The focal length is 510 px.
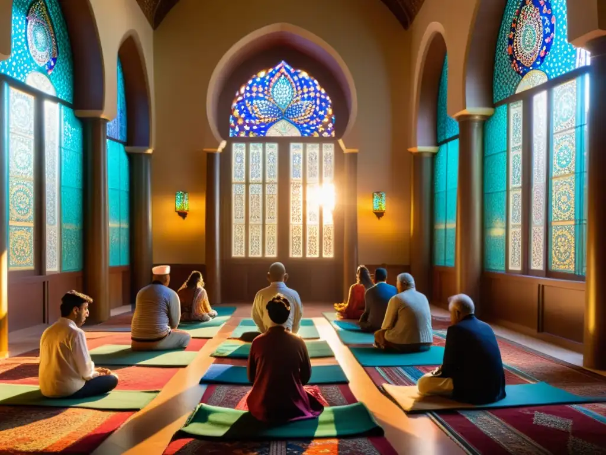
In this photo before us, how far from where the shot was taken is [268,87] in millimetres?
9898

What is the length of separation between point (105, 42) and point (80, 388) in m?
5.30

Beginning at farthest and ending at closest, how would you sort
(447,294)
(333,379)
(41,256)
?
(447,294) > (41,256) > (333,379)

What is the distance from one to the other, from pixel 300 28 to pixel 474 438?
7.97 m

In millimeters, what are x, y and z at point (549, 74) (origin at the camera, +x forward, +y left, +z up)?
(5992, -2887, 1792)

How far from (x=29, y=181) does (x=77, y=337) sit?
3679 mm

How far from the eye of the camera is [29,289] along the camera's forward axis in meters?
6.33

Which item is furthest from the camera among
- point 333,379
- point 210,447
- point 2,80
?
point 2,80

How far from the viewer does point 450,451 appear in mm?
2881

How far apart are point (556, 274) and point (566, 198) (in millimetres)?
869

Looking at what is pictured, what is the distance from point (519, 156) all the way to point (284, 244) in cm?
464

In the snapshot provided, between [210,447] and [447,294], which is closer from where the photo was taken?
[210,447]

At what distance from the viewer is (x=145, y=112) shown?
9.27 m

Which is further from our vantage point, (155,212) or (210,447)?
(155,212)

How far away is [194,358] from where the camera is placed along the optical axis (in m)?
5.05

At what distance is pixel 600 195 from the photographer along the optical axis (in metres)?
4.57

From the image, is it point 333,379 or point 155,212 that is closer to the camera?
point 333,379

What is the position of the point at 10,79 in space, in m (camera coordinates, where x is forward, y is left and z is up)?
(5.95, 3.40, 1.72)

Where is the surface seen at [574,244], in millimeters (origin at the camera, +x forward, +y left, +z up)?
(5453, -2899, -186)

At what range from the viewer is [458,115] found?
284 inches

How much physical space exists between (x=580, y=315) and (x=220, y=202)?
20.9 feet

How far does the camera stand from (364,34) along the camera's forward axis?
9.40 meters

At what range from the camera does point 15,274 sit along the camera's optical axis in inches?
241
